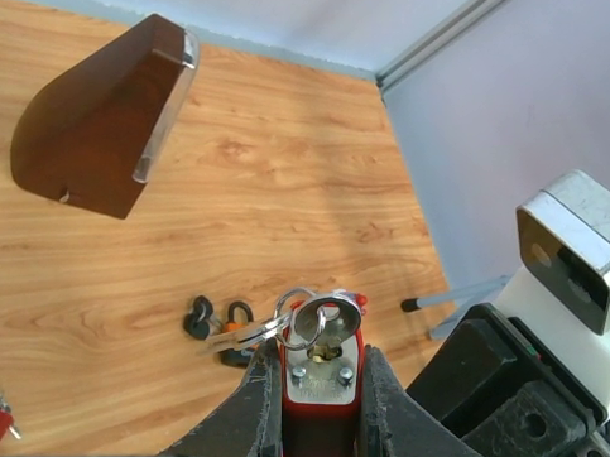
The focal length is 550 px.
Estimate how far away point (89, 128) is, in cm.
42.9
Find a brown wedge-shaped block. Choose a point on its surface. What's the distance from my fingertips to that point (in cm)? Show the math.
Where the fingertips would meet: pixel (325, 355), depth: about 14.9 cm
Brown wedge-shaped block: pixel (99, 115), depth: about 42.0 cm
Forward = object depth - fingertip depth = 42.0 - 14.9 = 27.1 cm
Right of the fingertips: about -17.8 cm
Down from the fingertips: about -15.4 cm
Distance = sqrt(forward^2 + right^2 + down^2) = sqrt(27.1^2 + (-17.8)^2 + (-15.4)^2) = 35.9 cm
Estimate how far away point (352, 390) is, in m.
0.117
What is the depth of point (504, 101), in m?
0.868
